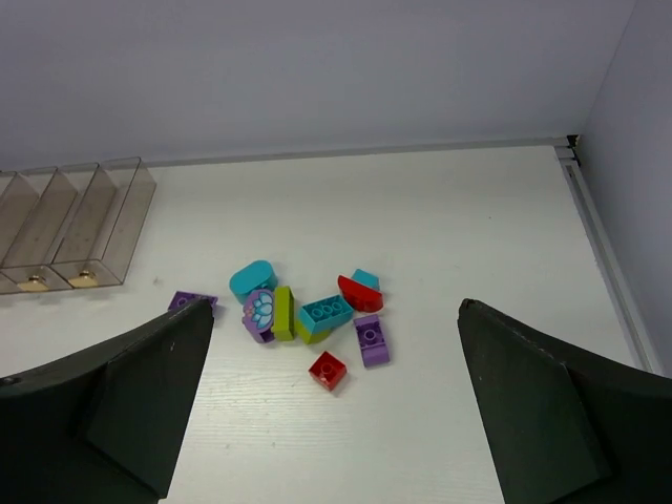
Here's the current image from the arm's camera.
[request] how far apart pixel (x=446, y=129) and pixel (x=126, y=130)
Use m.
[reply] about 0.586 m
[request] What's the distance to pixel (x=446, y=129) from the camera position (m)?
[reply] about 0.720 m
[request] Could you estimate how far pixel (x=437, y=296) is from the camera (m)?
[reply] about 0.536 m
[request] Has pixel (x=509, y=274) got more than 1 m of space between it and the camera? Answer yes or no.
[reply] no
[request] Could you work out the distance between pixel (x=494, y=226) and pixel (x=437, y=296) (m)?
[reply] about 0.144 m
[request] Is pixel (x=126, y=130) in front of pixel (x=494, y=226), as seen from the camera? Answer yes or no.
[reply] no
